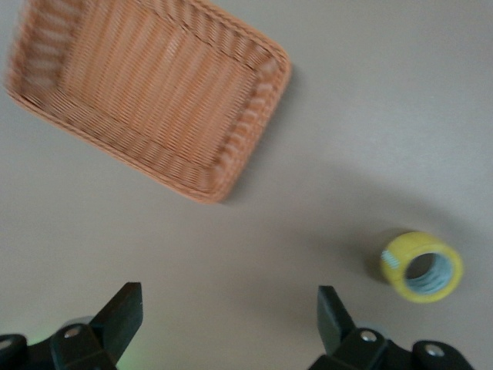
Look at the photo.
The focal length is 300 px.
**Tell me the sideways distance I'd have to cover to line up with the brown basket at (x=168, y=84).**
left by 4.5 inches

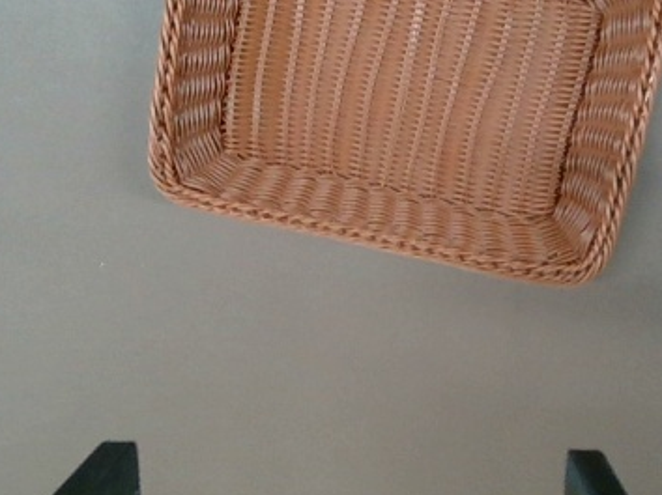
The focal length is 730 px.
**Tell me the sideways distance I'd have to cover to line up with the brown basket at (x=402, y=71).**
right by 0.5 inches

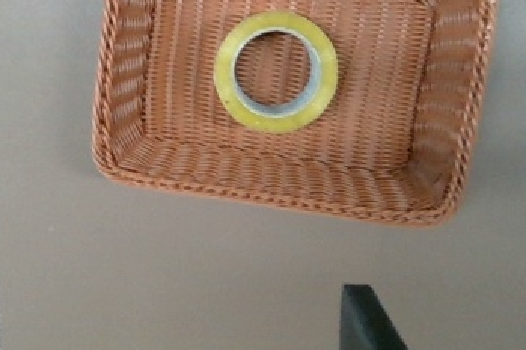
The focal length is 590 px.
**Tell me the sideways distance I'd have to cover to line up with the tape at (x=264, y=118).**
right by 2.5 inches

